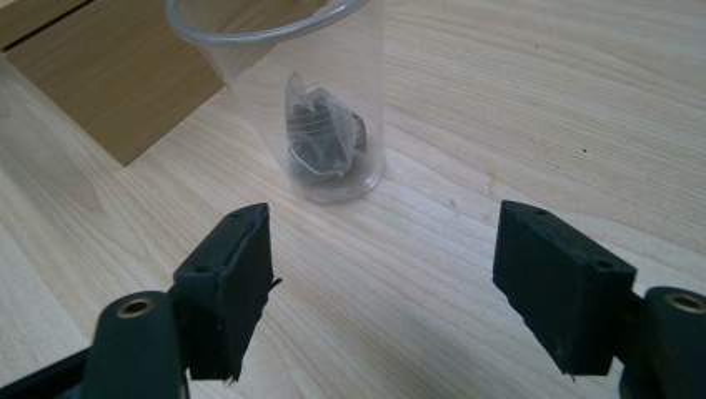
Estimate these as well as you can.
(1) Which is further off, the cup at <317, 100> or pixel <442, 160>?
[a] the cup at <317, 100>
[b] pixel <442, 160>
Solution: b
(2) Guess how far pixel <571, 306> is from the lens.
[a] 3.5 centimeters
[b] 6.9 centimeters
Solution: b
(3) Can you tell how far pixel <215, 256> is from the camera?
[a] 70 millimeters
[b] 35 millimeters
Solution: a
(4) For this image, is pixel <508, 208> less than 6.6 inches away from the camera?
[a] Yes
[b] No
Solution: a
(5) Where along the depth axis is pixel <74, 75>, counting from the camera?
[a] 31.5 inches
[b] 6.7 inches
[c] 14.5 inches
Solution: b
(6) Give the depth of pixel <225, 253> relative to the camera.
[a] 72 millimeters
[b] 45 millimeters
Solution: a
